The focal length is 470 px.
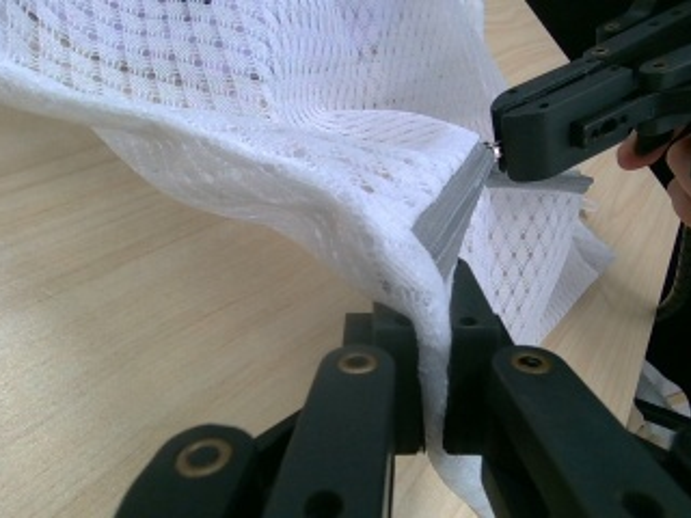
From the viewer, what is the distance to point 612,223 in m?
0.38

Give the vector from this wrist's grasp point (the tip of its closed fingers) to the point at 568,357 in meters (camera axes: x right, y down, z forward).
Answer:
(0.113, 0.049, 0.150)

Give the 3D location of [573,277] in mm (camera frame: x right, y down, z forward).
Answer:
(147, 12, 293)

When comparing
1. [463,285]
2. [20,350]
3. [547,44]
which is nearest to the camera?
[463,285]

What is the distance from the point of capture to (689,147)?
0.600 feet

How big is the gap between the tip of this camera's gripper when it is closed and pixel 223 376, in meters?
0.06

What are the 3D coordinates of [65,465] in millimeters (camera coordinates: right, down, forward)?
(-64, 47, 111)

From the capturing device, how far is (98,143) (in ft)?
0.48

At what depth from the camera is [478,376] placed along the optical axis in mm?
78

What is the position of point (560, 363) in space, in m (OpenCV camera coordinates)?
(0.033, 0.016, 0.069)

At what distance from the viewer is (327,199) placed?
0.286ft

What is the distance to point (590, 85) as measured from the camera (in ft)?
0.45

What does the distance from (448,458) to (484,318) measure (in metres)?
0.03

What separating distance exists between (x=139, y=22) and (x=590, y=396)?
0.17 m

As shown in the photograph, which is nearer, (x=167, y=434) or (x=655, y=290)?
(x=167, y=434)

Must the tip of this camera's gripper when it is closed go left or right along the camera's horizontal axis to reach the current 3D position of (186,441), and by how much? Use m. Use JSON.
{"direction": "left", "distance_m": 0.035}

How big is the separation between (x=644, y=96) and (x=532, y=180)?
0.04 m

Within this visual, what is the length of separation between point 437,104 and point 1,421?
8.81 inches

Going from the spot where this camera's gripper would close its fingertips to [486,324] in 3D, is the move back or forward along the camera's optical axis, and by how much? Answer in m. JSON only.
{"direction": "back", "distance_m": 0.035}

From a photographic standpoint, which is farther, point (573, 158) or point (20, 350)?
point (573, 158)

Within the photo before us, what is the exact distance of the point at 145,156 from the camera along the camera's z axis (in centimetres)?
9.9

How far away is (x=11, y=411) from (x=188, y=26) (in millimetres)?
131

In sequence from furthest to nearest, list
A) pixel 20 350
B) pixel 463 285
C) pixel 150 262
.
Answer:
pixel 150 262, pixel 20 350, pixel 463 285

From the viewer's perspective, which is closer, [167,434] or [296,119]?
[167,434]

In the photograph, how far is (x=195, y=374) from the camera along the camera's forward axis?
0.13 metres

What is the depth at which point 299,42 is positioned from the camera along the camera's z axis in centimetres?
20.0

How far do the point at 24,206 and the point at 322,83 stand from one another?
0.420 feet
